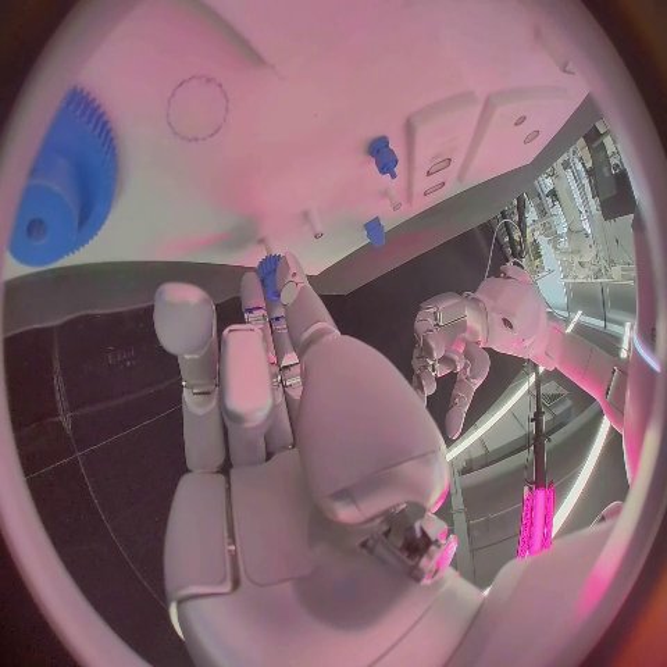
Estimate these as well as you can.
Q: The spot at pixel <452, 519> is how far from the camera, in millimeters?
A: 1548 mm
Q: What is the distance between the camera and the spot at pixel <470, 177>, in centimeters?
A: 14.1 cm
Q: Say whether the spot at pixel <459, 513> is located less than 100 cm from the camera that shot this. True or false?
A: False
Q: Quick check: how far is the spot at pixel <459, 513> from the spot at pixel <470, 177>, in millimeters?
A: 2761 mm
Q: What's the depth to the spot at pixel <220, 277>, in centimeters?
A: 16.3 cm
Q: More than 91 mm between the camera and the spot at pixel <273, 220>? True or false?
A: True
